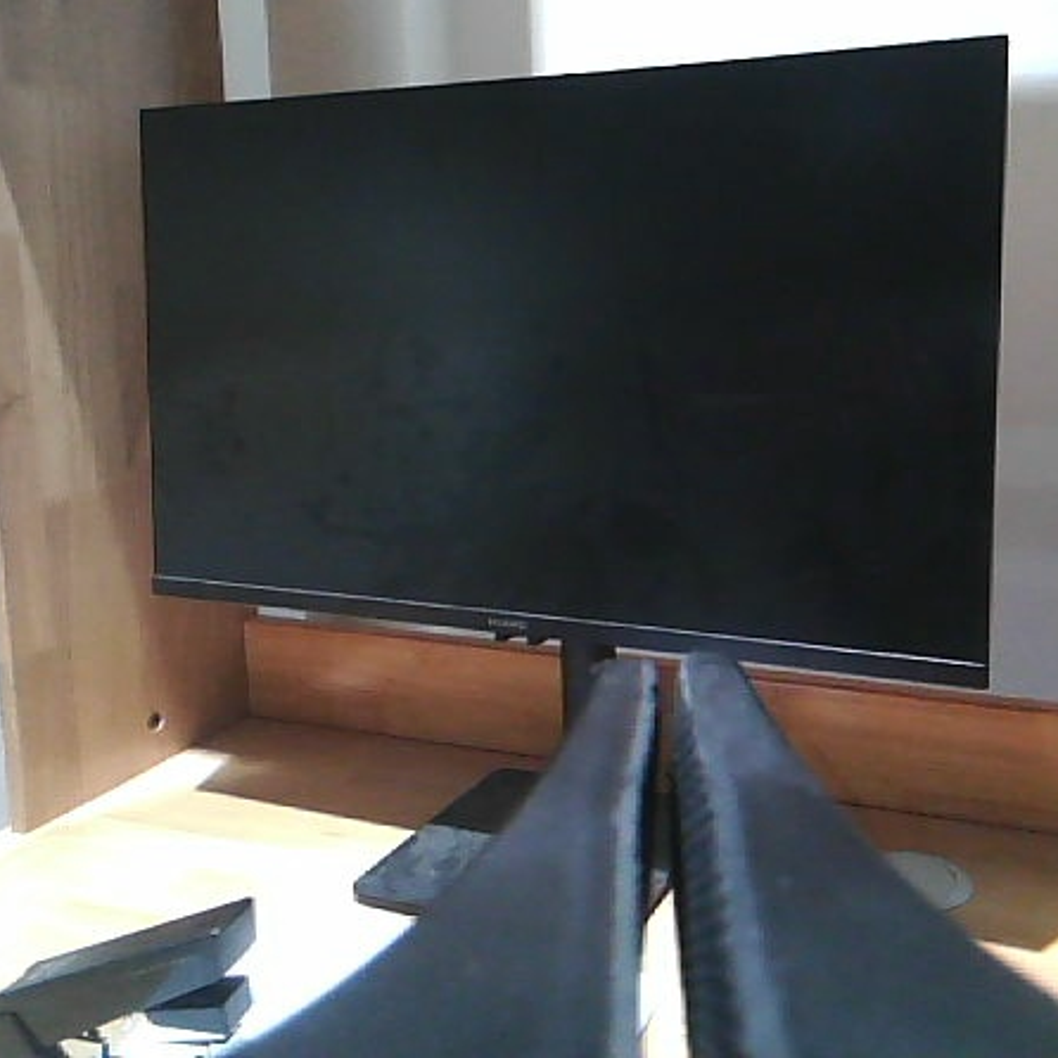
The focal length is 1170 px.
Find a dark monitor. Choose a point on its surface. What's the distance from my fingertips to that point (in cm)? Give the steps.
Where the fingertips would meet: at (660, 752), depth ~ 12.0 cm
Dark monitor: at (580, 347), depth ~ 66.1 cm
Forward = object depth - fingertip depth = 66.1 - 12.0 = 54.1 cm
Right of the fingertips ~ -4.5 cm
Down from the fingertips ~ -9.3 cm
Distance = sqrt(forward**2 + right**2 + down**2) = sqrt(54.1**2 + (-4.5)**2 + (-9.3)**2) = 55.1 cm
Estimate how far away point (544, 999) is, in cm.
6.3
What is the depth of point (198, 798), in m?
0.839
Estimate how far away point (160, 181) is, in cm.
75.2
